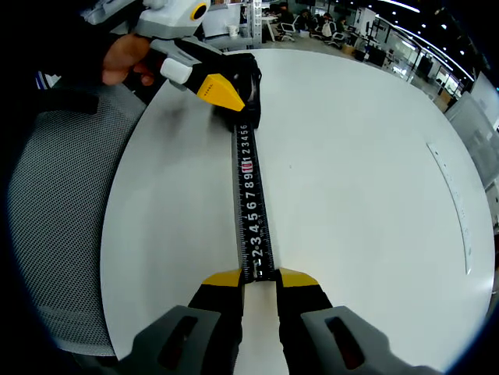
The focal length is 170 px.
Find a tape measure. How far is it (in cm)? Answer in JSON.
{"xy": [253, 236], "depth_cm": 12.9}
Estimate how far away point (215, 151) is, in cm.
18.4
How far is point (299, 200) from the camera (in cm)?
15.5
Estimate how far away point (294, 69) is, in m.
0.29
